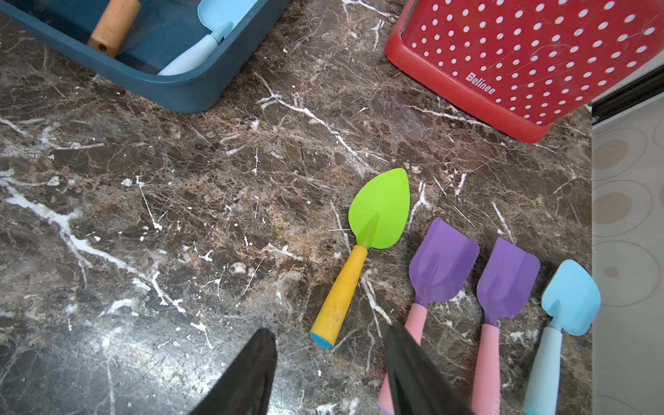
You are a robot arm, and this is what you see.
After the wrist spins the camera 360 degrees about its viewing axis, where does the outer pale-blue shovel at (569,297) appear, left or right?
Right.
If the arm swaps the places of the outer pale-blue shovel at (569,297) and the yellow-handled green shovel at (363,247), which way does the outer pale-blue shovel at (569,297) travel in the image, left or right?
Left.
